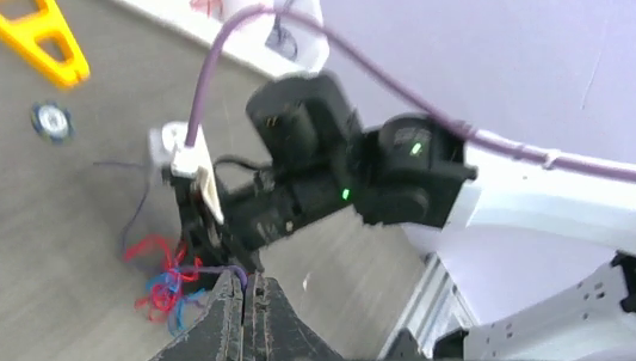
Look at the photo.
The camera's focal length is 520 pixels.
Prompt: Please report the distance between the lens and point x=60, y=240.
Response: Looks like 16.7 in.

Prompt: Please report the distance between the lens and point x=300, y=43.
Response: Looks like 31.1 in.

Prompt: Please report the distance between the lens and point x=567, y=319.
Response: Looks like 19.9 in.

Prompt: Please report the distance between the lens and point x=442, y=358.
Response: Looks like 24.8 in.

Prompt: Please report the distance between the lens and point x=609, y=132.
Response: Looks like 30.1 in.

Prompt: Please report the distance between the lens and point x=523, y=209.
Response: Looks like 15.6 in.

